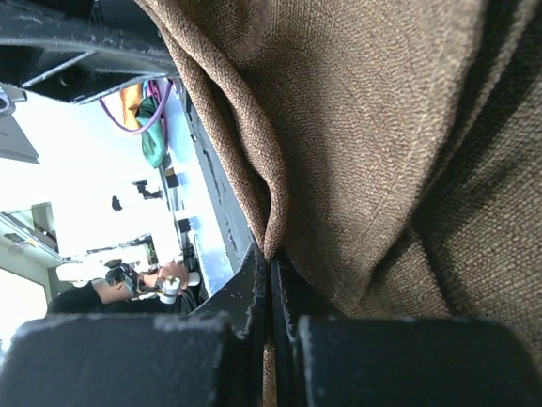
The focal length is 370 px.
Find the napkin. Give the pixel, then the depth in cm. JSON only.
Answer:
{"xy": [374, 111], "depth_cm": 9.6}

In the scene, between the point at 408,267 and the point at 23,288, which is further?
the point at 23,288

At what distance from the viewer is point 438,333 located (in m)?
0.033

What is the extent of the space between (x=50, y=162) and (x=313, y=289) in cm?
250.5

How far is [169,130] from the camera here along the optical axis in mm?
701

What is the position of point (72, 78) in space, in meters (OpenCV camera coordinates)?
(-0.091, -0.057, 0.168)

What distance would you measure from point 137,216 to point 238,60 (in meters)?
2.611

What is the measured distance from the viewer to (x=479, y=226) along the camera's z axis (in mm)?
82

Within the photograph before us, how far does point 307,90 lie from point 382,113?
36 millimetres

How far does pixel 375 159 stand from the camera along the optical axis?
0.099 meters

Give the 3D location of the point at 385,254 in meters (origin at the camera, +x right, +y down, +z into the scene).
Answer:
(0.035, 0.015, 0.111)

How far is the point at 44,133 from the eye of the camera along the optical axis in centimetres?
212.1

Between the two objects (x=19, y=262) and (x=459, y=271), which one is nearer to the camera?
(x=459, y=271)

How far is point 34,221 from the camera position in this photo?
375.1 cm

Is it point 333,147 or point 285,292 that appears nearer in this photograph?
point 285,292

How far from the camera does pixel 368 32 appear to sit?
0.304 ft

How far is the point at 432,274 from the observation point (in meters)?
0.096

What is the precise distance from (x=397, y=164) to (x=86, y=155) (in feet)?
7.921
